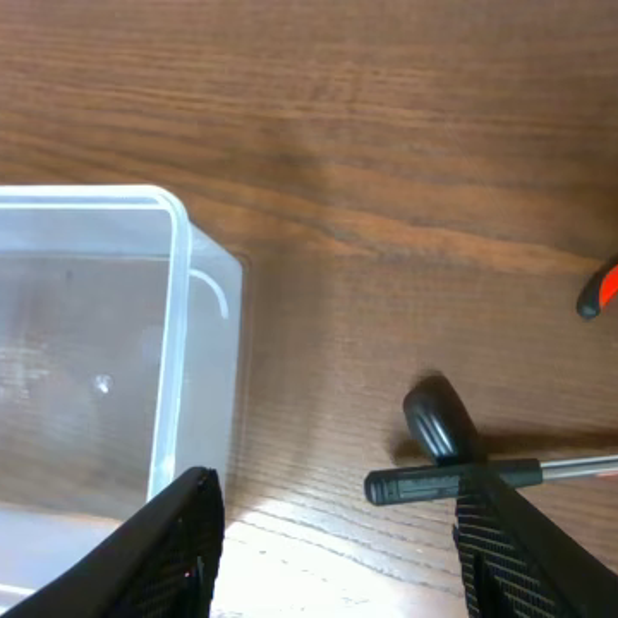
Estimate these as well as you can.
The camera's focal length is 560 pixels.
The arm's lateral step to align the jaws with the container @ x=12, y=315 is eight inches to the left.
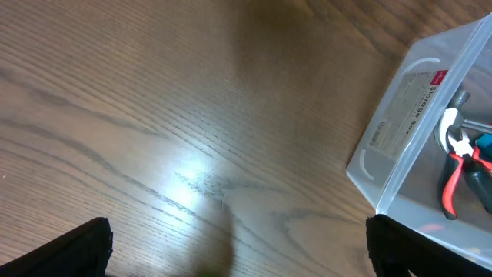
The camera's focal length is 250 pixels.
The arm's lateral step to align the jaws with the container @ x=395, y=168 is four inches to the right.
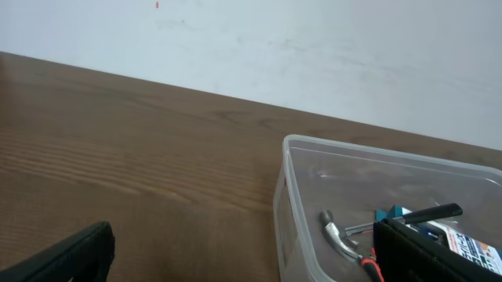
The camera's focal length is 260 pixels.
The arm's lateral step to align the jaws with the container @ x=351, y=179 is five inches to the right.
